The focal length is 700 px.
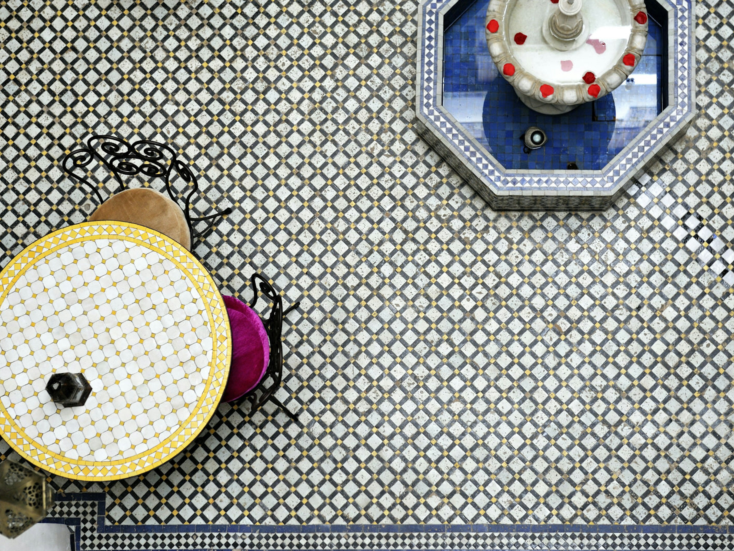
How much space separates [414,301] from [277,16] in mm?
2116

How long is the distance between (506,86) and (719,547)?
3137 mm

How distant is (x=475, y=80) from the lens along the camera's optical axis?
4.57m

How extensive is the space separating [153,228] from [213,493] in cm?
168

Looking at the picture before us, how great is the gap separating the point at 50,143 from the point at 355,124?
203 cm

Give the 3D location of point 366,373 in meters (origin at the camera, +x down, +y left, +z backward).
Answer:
(0.62, 0.01, -4.41)

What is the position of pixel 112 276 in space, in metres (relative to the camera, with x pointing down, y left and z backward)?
(0.01, 1.33, -3.63)

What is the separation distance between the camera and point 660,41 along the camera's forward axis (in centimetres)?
460

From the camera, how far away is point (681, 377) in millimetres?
4377

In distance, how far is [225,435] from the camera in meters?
4.36

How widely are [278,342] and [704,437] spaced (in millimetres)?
2682

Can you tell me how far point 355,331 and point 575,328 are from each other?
139 centimetres

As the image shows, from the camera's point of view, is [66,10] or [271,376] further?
[66,10]

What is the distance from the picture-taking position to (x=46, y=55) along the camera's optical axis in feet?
15.3

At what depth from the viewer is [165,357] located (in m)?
3.58

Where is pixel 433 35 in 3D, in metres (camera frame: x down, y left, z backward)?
(-1.53, -0.42, -4.47)

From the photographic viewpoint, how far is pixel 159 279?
3623 millimetres

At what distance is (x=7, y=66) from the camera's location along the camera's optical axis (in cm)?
467

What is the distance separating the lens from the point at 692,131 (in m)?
4.52
